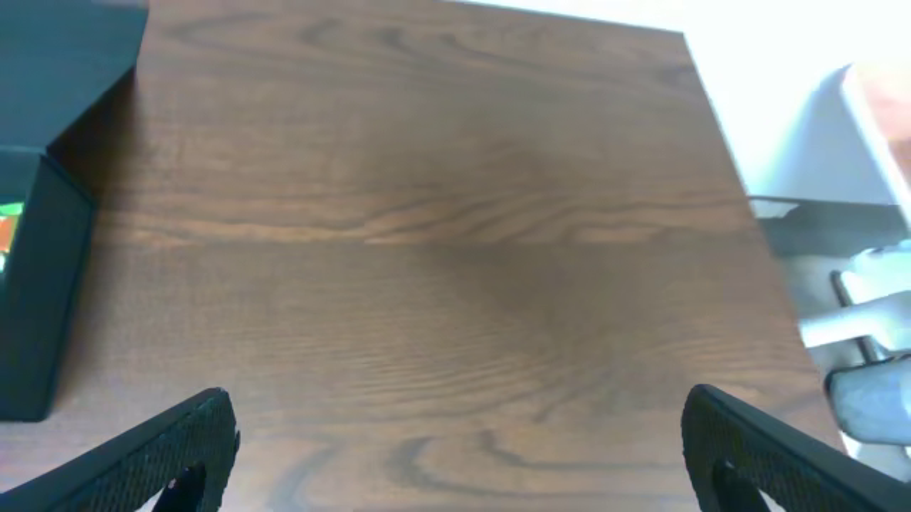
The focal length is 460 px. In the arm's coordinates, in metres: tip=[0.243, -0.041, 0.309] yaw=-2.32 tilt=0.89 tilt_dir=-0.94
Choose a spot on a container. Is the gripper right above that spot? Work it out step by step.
Container: at (34, 285)
Spot straight below the gripper: (363, 457)
Offset right in the picture ≈ -0.240 m
Offset up in the picture ≈ 0.105 m
Picture right, in the arm's axes = (cos(yaw), sin(yaw)) = (cos(-2.32), sin(-2.32)) = (-0.681, -0.732)
Picture up, in the arm's axes = (-sin(yaw), cos(yaw)) = (0.732, -0.681)
Move = offset right × picture right + offset up × picture up = -0.240 × (-0.681, -0.732) + 0.105 × (0.732, -0.681) = (0.240, 0.104) m
New position = tip + move = (0.243, -0.041) + (0.240, 0.104) = (0.483, 0.063) m
Distance to move = √(0.240² + 0.104²) = 0.262 m
Lined up (within 0.02 m)? 0.262 ≥ 0.02, so no
